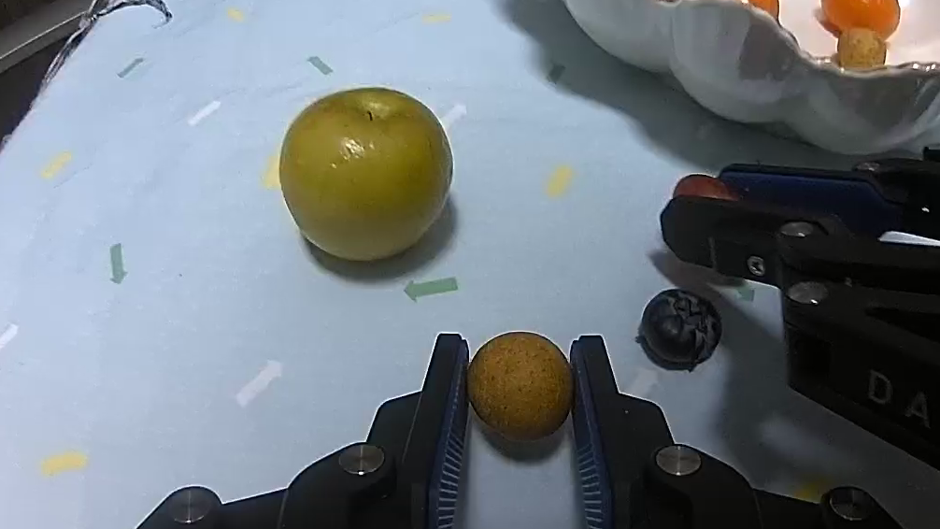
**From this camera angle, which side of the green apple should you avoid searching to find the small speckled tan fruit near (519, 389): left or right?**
Left

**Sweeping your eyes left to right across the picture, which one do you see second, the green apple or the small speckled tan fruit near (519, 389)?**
The small speckled tan fruit

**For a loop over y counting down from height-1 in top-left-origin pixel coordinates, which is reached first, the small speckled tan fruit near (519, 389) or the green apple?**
The small speckled tan fruit

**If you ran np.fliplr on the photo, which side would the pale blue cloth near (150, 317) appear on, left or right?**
Right

